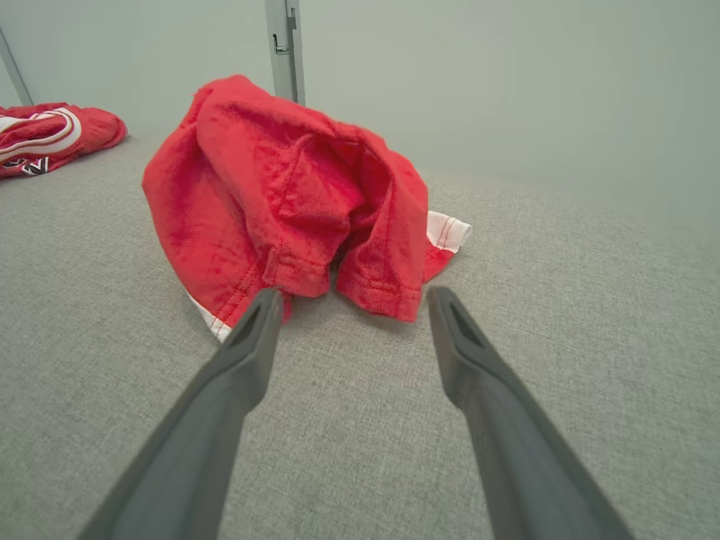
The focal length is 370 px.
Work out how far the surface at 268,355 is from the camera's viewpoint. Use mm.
88 mm

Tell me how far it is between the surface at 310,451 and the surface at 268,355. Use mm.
88 mm

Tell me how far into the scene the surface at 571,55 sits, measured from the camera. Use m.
0.535 m

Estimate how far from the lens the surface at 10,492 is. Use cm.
14.8 cm

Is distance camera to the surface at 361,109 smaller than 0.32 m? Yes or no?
no

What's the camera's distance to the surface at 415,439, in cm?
15.8 cm

